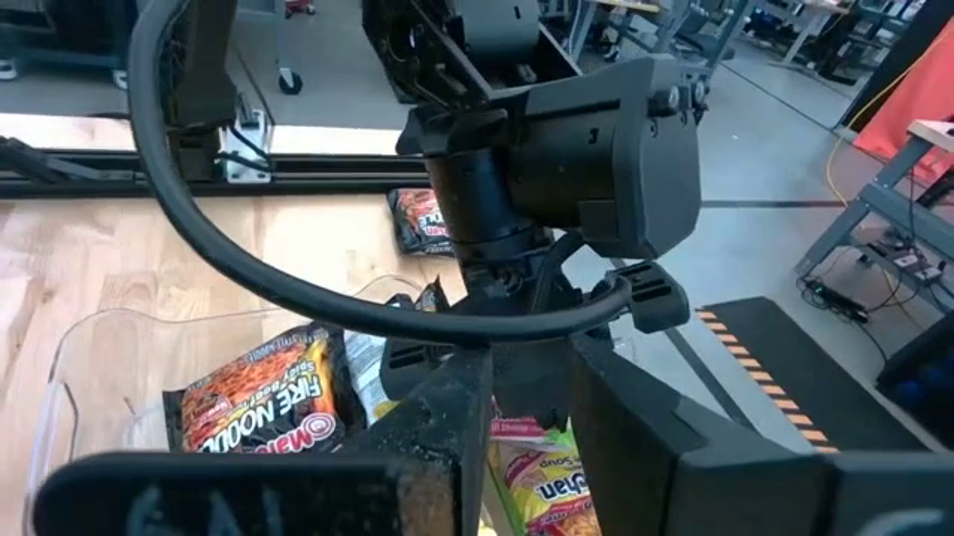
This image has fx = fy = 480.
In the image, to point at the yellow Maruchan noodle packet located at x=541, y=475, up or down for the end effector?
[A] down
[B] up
A
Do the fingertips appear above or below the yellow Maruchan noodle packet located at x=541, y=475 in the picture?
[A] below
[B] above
B
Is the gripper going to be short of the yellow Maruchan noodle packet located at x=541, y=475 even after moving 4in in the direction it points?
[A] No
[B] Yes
B
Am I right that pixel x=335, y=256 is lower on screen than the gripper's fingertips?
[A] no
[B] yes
A
